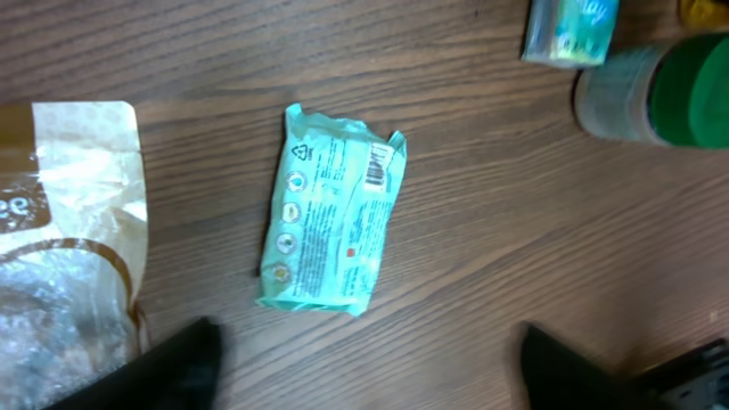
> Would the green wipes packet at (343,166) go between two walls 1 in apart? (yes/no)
No.
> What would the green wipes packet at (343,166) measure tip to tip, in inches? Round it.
5
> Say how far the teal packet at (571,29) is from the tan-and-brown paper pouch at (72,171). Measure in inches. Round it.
12
